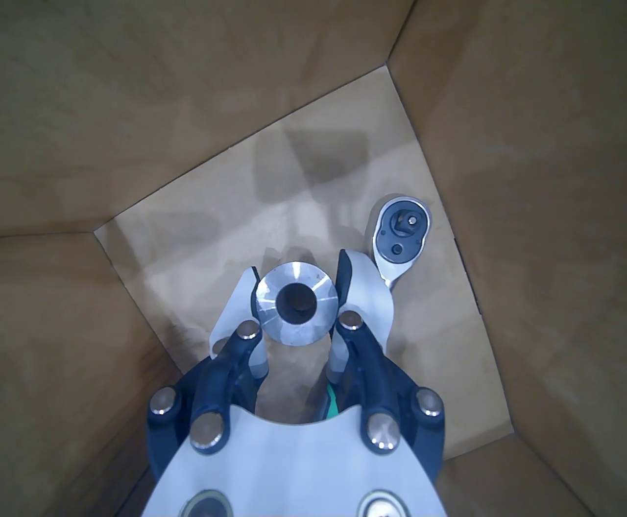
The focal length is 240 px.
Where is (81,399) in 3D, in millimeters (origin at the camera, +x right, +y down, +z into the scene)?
(-113, 72, 109)

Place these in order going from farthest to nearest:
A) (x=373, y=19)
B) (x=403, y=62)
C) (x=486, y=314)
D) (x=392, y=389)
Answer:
(x=486, y=314), (x=403, y=62), (x=373, y=19), (x=392, y=389)

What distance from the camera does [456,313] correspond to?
16.1cm

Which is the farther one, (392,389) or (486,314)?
(486,314)

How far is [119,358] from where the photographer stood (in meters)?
0.138

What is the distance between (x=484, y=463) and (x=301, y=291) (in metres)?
0.223

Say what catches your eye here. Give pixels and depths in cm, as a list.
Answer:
- round metal socket [273,293]: 10.4 cm
- box floor [205,236]: 15.6 cm

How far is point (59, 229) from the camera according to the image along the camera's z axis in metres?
0.130

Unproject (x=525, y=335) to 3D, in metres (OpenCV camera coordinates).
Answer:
(0.119, 0.044, 0.121)

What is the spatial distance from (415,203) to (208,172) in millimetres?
126

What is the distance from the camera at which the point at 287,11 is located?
70 mm

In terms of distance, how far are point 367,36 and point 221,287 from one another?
16.1cm

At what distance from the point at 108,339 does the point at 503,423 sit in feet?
0.963

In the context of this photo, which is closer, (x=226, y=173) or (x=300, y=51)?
(x=300, y=51)

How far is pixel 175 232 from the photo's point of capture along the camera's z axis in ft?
0.510

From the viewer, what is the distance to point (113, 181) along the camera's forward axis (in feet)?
0.381

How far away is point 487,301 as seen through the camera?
14.5 cm

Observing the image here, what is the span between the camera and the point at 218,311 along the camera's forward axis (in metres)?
0.165
